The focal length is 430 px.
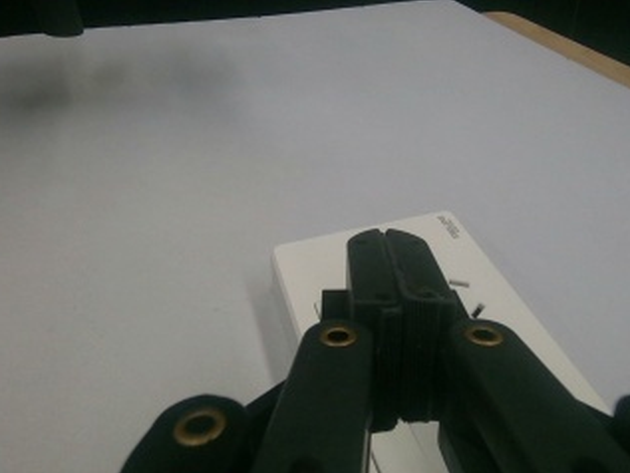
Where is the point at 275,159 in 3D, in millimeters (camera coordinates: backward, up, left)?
(-273, 48, 25)

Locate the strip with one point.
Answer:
(460, 285)

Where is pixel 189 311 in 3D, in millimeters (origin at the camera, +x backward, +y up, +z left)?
(-189, -32, 54)

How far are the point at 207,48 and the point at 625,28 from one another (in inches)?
58.68

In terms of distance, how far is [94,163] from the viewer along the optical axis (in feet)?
0.865

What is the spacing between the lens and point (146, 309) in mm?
189

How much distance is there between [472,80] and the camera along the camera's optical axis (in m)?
0.371

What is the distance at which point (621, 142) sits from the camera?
0.989 ft

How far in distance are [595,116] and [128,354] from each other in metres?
0.362

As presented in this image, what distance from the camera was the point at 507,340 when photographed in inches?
2.65

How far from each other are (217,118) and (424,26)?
290mm

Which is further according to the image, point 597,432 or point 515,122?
point 515,122

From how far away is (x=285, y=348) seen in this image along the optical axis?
6.93 inches

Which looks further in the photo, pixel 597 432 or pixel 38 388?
pixel 38 388

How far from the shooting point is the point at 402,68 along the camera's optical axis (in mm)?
385

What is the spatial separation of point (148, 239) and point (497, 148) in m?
0.230

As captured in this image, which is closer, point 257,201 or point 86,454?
point 86,454

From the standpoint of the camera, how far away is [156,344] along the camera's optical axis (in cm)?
17.6
